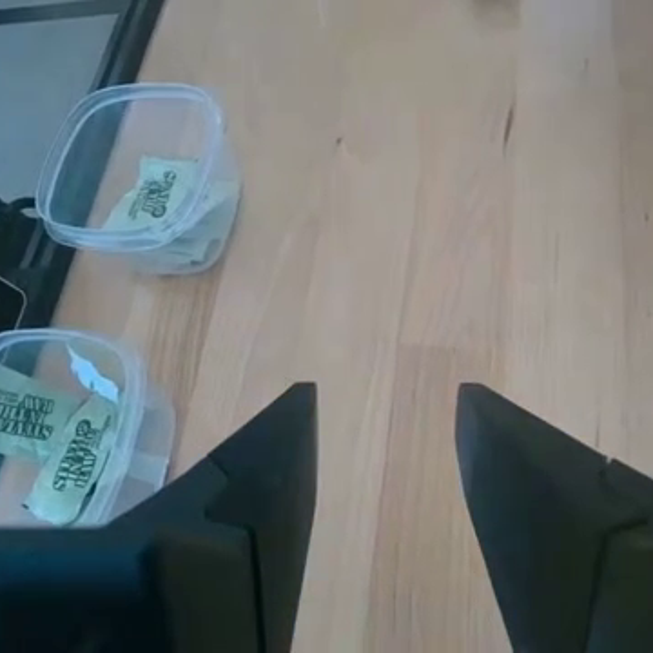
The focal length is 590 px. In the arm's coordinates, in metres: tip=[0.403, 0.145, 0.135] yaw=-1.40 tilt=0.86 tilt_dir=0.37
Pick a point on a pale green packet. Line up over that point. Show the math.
Pale green packet: at (15, 409)
Where the gripper would land: (435, 531)
Gap right in the image ≈ -0.169 m
Gap up in the image ≈ 0.048 m
Image right, in the arm's axes = (cos(yaw), sin(yaw)) = (cos(-1.40), sin(-1.40)) = (0.170, -0.985)
Image up, in the arm's axes = (-sin(yaw), cos(yaw)) = (0.985, 0.170)
Move = gap right · image right + gap up · image up = -0.169 · (0.170, -0.985) + 0.048 · (0.985, 0.170) = (0.019, 0.175) m
Goal = tip + move = (0.403, 0.145) + (0.019, 0.175) = (0.422, 0.320) m
Length of the move = √(0.019² + 0.175²) = 0.176 m
Lined up already (within 0.02 m)? 0.176 ≥ 0.02, so no
